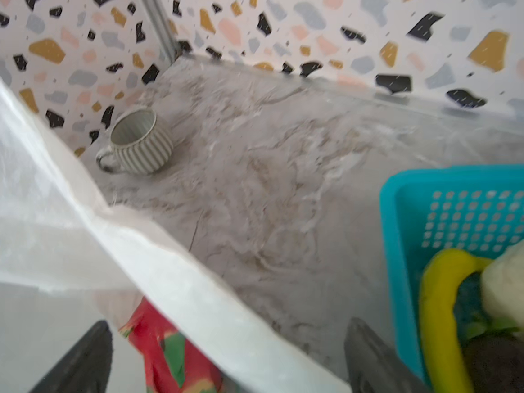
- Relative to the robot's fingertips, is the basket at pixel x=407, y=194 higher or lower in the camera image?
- Higher.
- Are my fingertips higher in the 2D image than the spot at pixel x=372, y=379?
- Yes.
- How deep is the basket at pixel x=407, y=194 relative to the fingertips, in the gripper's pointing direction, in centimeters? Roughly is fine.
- About 18 centimetres.
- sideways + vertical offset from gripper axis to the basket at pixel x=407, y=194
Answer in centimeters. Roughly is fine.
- 17 centimetres right; 7 centimetres down.
